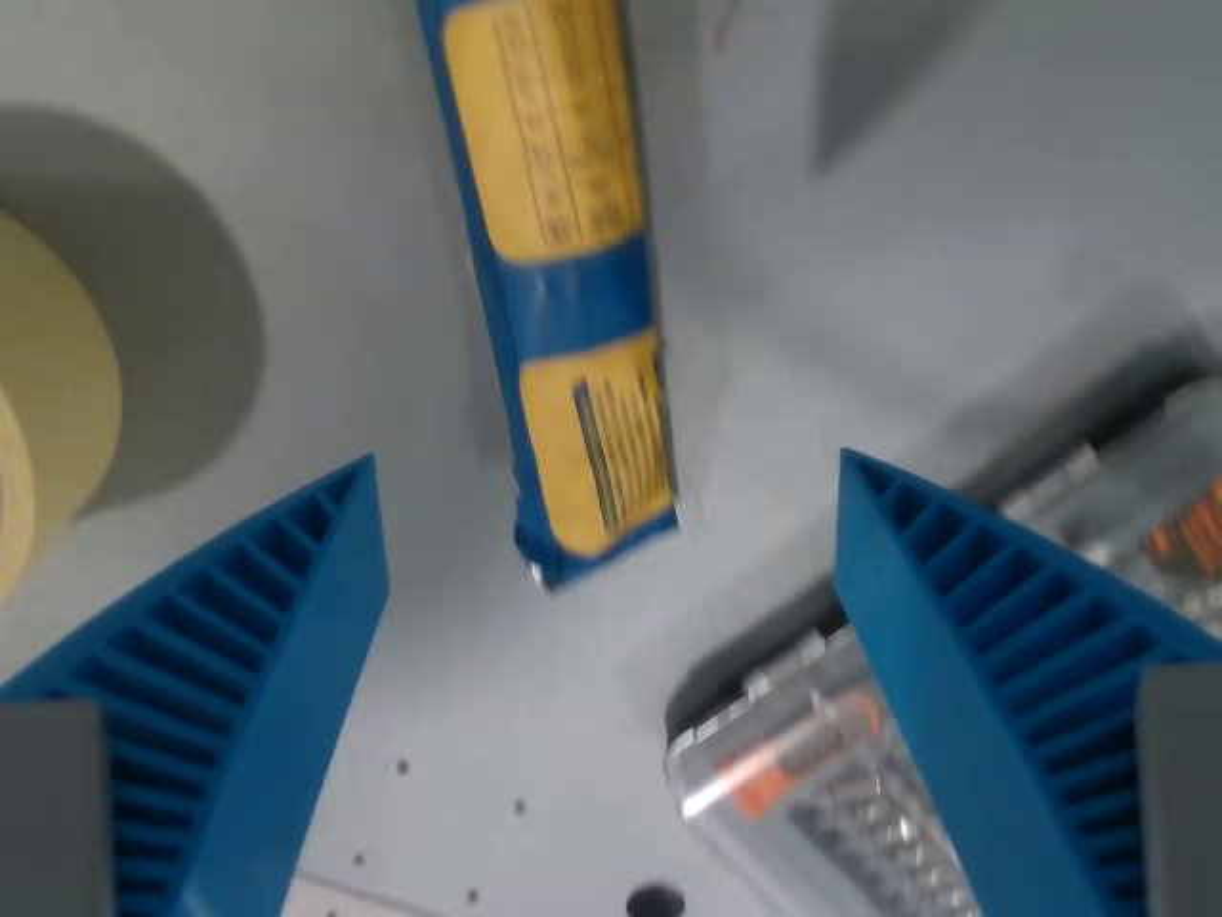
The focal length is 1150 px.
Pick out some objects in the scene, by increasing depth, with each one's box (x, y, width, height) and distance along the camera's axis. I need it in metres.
- blue and yellow packet: [420, 0, 256, 586]; 0.223 m
- beige tape roll: [0, 212, 120, 390]; 0.245 m
- clear plastic case: [668, 380, 554, 537]; 0.309 m

